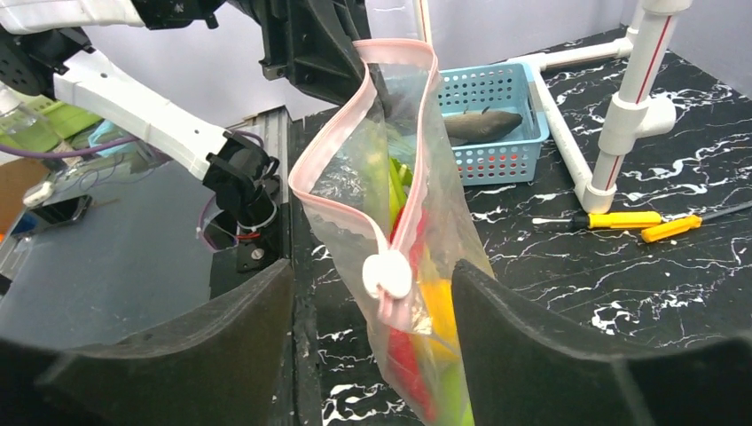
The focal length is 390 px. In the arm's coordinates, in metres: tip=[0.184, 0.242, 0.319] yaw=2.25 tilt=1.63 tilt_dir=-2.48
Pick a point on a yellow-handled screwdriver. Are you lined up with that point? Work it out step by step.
Yellow-handled screwdriver: pixel (625, 219)
Spot straight below the gripper: below the image
Error right in the image ~ 0.267 m
Error up in the image ~ 0.228 m
Image right, in the arm's axes = (cos(yaw), sin(yaw)) = (cos(2.25), sin(2.25)) = (-0.628, 0.778)
Image up, in the arm's axes = (-sin(yaw), cos(yaw)) = (-0.778, -0.628)
Move = error right * image right + error up * image up = 0.267 * (-0.628, 0.778) + 0.228 * (-0.778, -0.628) = (-0.345, 0.065) m
Target = tip + move = (0.184, 0.242) + (-0.345, 0.065) = (-0.161, 0.307) m
Distance to move = sqrt((-0.345)**2 + 0.065**2) = 0.351 m
Lined up (within 0.02 m)? 0.351 >= 0.02, so no
